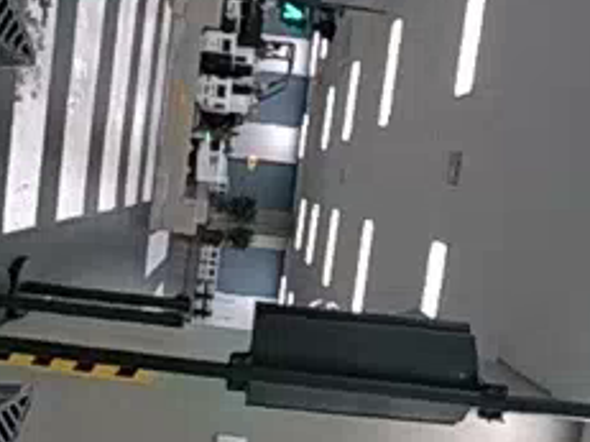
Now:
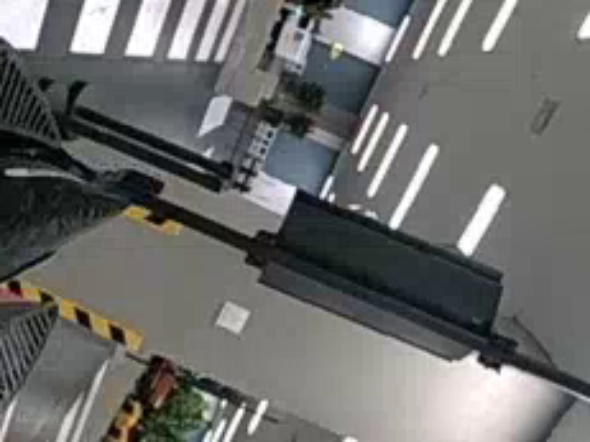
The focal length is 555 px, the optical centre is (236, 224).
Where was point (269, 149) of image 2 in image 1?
[217, 268]
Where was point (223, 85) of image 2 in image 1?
[157, 221]
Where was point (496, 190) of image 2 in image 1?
[437, 246]
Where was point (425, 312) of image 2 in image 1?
[413, 384]
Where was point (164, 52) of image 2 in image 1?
[94, 207]
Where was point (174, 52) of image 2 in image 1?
[103, 204]
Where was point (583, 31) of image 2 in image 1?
[458, 90]
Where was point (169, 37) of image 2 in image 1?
[95, 192]
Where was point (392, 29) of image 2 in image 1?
[295, 129]
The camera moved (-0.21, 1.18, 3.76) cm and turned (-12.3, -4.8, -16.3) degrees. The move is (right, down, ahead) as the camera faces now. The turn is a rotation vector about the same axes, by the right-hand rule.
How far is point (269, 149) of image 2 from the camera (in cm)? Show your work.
Match in image 1: (217, 268)
Lens distortion: small
Corrected for the turn = (217, 268) rotated by (12.3, 4.8, 16.3) degrees = (268, 149)
Shift in x = 268 − 269 = -1 px, too small to triangulate
Depth by eye ≈ 1229.8 cm
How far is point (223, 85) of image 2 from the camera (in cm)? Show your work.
Match in image 1: (157, 221)
Lens distortion: small
Corrected for the turn = (157, 221) rotated by (12.3, 4.8, 16.3) degrees = (223, 86)
Shift in y = 86 − 85 = 1 px, too small to triangulate
Depth by eye ≈ 636.4 cm
